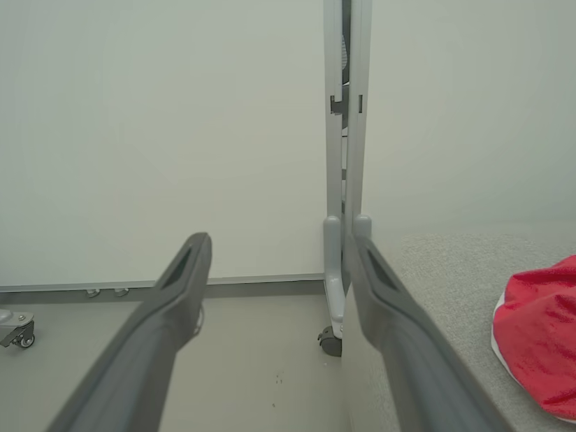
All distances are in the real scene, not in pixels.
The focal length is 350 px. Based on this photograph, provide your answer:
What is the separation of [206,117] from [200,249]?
2.136ft

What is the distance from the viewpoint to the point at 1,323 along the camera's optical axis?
0.757m

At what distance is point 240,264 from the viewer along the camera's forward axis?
0.849 meters

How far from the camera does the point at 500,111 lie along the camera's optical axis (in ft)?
2.268

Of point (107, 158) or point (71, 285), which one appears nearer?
point (107, 158)

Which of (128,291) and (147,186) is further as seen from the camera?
(128,291)

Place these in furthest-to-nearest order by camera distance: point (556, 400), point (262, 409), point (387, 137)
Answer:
point (387, 137) > point (262, 409) > point (556, 400)

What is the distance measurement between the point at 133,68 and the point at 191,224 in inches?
13.83

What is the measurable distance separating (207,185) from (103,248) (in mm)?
323

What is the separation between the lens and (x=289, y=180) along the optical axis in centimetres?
75.7

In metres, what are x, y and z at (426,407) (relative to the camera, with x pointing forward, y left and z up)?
(0.063, -0.025, -0.035)

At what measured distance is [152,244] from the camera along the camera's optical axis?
2.698 feet

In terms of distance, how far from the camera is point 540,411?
0.790 ft

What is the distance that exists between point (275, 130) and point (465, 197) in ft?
1.434

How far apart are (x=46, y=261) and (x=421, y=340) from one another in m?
1.010

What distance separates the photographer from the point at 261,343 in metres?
0.760

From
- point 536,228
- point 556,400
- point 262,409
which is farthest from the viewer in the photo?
point 262,409

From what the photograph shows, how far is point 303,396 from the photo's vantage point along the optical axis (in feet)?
2.094

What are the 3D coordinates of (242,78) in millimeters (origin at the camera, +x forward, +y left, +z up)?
(667, 89, 269)

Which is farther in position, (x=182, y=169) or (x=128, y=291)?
(x=128, y=291)

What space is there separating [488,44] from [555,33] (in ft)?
0.392

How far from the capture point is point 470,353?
0.972ft

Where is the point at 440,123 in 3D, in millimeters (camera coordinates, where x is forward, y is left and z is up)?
(702, -304, 185)
